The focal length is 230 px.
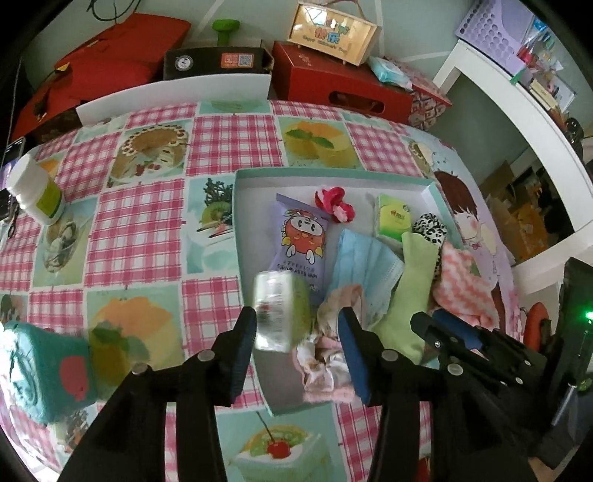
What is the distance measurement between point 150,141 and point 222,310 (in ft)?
0.841

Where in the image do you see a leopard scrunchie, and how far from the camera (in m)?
(429, 227), 0.245 m

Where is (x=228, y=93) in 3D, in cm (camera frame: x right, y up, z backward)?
(-12.1, 28.9, -32.2)

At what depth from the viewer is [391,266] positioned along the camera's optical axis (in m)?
0.219

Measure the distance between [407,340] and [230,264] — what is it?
18.7cm

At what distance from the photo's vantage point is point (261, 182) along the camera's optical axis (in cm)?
24.0

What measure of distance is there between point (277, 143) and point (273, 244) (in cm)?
15.4

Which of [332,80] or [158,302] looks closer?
[158,302]

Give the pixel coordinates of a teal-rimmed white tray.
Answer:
[237,222]

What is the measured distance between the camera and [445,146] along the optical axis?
42.5 centimetres

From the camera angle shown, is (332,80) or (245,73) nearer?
(245,73)

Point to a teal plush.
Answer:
(37, 370)

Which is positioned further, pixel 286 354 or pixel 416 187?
pixel 416 187

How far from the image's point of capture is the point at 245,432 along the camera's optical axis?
0.154m

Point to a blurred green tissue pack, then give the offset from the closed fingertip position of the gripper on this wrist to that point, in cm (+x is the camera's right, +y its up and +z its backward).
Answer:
[281,311], offset (-0.8, 0.2, -0.1)

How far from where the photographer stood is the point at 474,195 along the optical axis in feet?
1.188

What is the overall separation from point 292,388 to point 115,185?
12.05 inches

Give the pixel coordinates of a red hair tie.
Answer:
(333, 201)

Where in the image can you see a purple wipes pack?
(300,237)

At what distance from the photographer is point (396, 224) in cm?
24.2

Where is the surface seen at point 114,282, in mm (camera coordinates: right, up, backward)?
(-181, -27, -174)

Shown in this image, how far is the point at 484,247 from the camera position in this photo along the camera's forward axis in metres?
0.305

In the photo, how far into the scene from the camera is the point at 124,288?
175 millimetres
